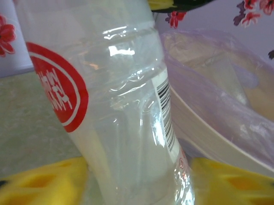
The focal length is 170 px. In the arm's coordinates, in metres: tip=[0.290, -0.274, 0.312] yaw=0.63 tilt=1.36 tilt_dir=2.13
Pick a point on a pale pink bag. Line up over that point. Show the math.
Pale pink bag: at (223, 98)
Spot straight below the gripper: (138, 154)
Offset right in the image: about 0.064 m
Offset up in the image: about 0.051 m
Image right, in the arm's axes = (cos(yaw), sin(yaw)) = (cos(0.63), sin(0.63)) = (0.808, 0.589)
Image up, in the arm's axes = (-sin(yaw), cos(yaw)) = (-0.589, 0.808)
Move = offset right * image right + offset up * image up = 0.064 * (0.808, 0.589) + 0.051 * (-0.589, 0.808) = (0.022, 0.079) m
Goal = tip + move = (0.290, -0.274) + (0.022, 0.079) = (0.312, -0.195) m
Distance to move = sqrt(0.022^2 + 0.079^2) = 0.082 m
Lined up before moving (within 0.02 m)? 0.082 >= 0.02, so no
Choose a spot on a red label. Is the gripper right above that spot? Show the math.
Red label: at (60, 91)
Spot straight below the gripper: (138, 154)
Offset right in the image: about -0.041 m
Offset up in the image: about -0.006 m (as if seen from straight overhead; perspective puts the point's pixel above the landing spot)
Image right, in the arm's axes = (cos(yaw), sin(yaw)) = (cos(0.63), sin(0.63)) = (0.808, 0.589)
Image up, in the arm's axes = (-sin(yaw), cos(yaw)) = (-0.589, 0.808)
Move = offset right * image right + offset up * image up = -0.041 * (0.808, 0.589) + (-0.006) * (-0.589, 0.808) = (-0.030, -0.029) m
Goal = tip + move = (0.290, -0.274) + (-0.030, -0.029) = (0.260, -0.303) m
Distance to move = sqrt((-0.030)^2 + (-0.029)^2) = 0.042 m
Lined up (within 0.02 m)? 0.042 >= 0.02, so no
